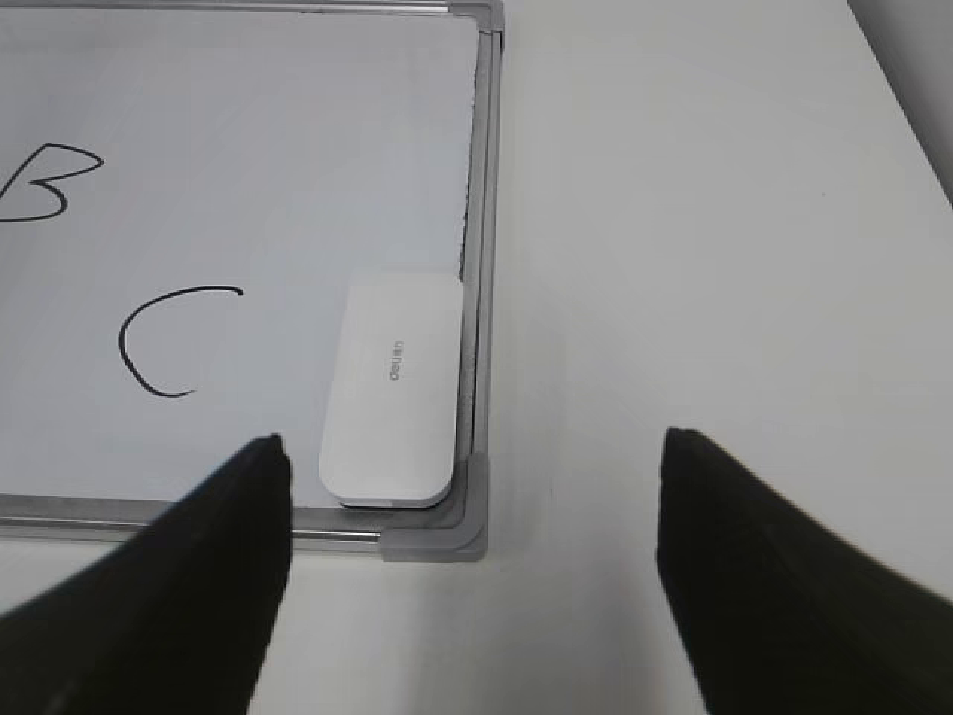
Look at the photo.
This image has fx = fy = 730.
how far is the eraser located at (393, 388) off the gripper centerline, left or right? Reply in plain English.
The side-to-side move that centers the gripper on the eraser located at (393, 388) is 3.6 centimeters to the left.
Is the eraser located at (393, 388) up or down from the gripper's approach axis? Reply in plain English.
In the gripper frame, pointing straight at the eraser located at (393, 388) requires the gripper to move down.
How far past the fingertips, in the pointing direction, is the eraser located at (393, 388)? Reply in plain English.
Only counting the approach direction, the eraser located at (393, 388) is forward of the fingertip plane by 22.6 centimeters.
